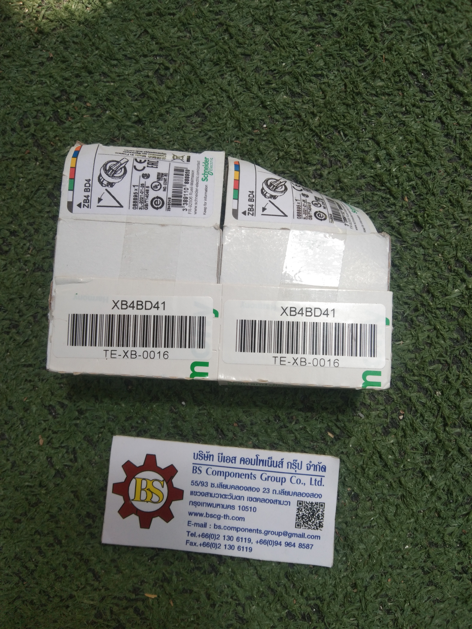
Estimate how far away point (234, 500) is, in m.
0.213
